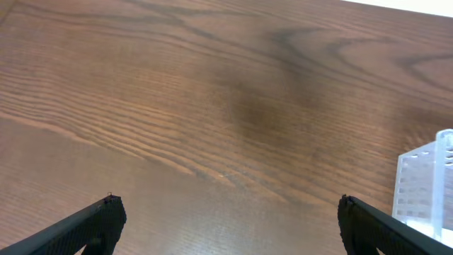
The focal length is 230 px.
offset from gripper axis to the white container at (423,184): right 0.210m; down 0.090m
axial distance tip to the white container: 0.123m
